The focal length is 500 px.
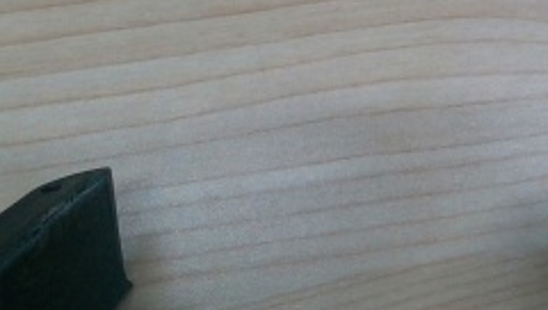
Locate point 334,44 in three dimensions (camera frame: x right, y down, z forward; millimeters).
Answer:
(15, -27, 122)

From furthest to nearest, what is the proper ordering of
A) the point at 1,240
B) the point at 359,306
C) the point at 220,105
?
the point at 220,105, the point at 359,306, the point at 1,240

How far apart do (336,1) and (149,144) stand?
60 mm

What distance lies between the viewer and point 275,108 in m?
0.11

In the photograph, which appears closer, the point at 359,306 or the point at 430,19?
the point at 359,306

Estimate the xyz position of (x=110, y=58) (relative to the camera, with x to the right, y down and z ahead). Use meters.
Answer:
(-0.039, -0.023, 0.123)

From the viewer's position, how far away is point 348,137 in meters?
0.11

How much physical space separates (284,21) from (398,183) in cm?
5.1

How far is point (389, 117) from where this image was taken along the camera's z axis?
111 millimetres

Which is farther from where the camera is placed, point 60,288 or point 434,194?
point 434,194

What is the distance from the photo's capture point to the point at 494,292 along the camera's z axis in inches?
3.61

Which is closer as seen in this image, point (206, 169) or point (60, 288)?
point (60, 288)

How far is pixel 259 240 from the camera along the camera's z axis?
0.10 metres

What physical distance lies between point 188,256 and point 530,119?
8.1 cm

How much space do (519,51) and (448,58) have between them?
0.70 inches

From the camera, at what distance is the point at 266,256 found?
98 mm

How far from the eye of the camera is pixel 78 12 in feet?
0.43

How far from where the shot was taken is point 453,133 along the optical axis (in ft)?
0.36

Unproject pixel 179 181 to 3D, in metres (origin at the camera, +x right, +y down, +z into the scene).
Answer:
(-0.020, 0.006, 0.107)

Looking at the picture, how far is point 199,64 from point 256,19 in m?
0.02

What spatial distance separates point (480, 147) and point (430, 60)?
0.03m

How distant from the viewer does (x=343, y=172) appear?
4.16 inches

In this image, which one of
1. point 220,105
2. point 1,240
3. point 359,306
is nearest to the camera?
point 1,240
